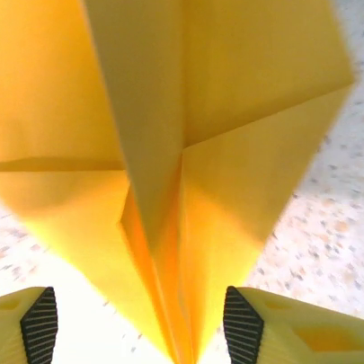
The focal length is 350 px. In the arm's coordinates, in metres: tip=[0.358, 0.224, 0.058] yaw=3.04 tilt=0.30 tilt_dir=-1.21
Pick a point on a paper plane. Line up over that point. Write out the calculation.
Paper plane: pixel (161, 89)
Going straight down, the gripper lands at: (149, 265)
Offset right in the image ≈ 0.004 m
Offset up in the image ≈ 0.057 m
Image right, in the arm's axes = (cos(yaw), sin(yaw)) = (cos(3.04), sin(3.04)) = (-0.995, 0.101)
Image up, in the arm's axes = (-sin(yaw), cos(yaw)) = (-0.101, -0.995)
Move = offset right × image right + offset up × image up = 0.004 × (-0.995, 0.101) + 0.057 × (-0.101, -0.995) = (-0.010, -0.056) m
New position = tip + move = (0.358, 0.224) + (-0.010, -0.056) = (0.348, 0.168) m
Distance to move = √((-0.010)² + (-0.056)²) = 0.057 m
Lined up to begin with (within 0.02 m)? 0.057 ≥ 0.02, so no
